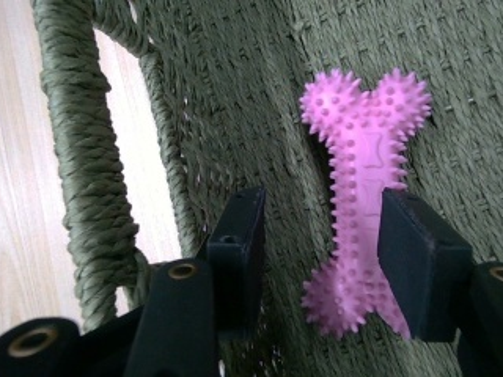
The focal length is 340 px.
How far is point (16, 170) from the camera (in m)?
0.238
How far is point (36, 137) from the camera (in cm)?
23.7
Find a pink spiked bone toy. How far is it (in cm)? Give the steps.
Location: (367, 121)
Opposite edges: (365, 91), (365, 313)
Apparent span = 313 − 91 = 222 px
Actual span ≈ 10.0 cm
Depth = focal length × actual span / apparent span = 340 × 10.0 / 222 = 15.3 cm
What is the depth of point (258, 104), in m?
0.194
